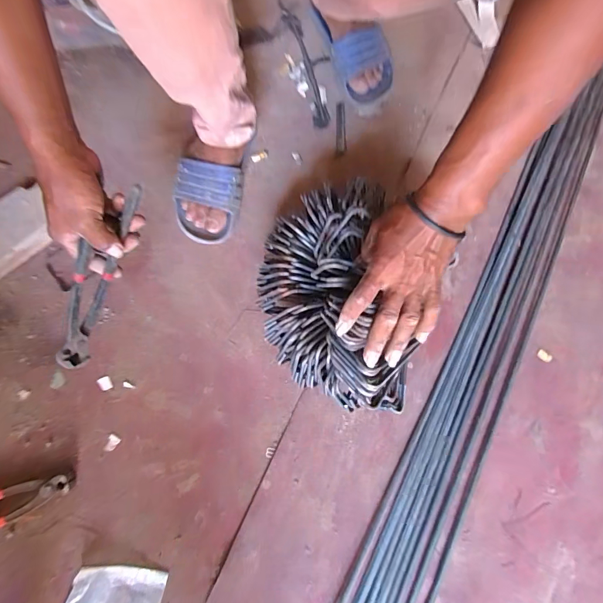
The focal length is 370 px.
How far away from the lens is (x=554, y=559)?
0.556 meters

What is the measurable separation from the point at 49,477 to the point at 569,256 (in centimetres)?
86.6

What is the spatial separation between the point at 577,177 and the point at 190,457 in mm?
783

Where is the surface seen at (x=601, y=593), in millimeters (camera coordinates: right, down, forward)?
(388, 376, 553)

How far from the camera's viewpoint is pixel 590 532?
1.854 ft

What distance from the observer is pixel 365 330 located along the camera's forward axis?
398 millimetres

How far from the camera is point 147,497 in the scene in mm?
522

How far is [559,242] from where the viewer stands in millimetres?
642

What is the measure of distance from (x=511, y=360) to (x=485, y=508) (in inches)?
8.15

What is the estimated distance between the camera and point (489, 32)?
0.725 m

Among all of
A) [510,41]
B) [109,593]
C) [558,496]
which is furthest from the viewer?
[558,496]

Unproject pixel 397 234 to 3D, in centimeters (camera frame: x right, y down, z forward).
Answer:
(9.1, -6.8, 36.7)

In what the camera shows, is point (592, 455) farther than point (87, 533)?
Yes

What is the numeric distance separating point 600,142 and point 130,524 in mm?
1001

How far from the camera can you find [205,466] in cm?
53.7

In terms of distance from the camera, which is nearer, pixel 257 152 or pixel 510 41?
pixel 510 41

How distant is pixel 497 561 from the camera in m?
0.547

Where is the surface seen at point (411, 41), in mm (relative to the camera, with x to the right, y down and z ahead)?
(212, -510, 705)

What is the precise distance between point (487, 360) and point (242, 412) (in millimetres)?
373

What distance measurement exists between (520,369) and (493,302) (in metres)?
0.104

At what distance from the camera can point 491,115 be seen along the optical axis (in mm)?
292

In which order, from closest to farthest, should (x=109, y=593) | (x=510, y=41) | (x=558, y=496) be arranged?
(x=510, y=41), (x=109, y=593), (x=558, y=496)

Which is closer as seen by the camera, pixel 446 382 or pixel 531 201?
pixel 446 382
